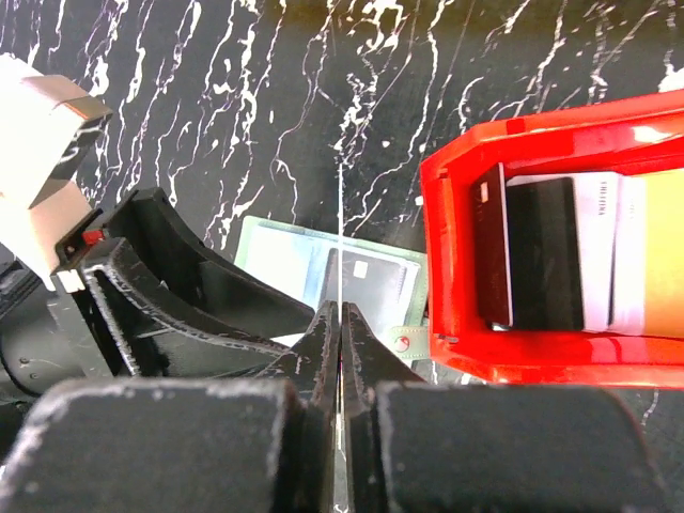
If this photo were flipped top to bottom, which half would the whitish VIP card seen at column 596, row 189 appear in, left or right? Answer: Right.
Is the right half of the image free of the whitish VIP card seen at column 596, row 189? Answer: No.
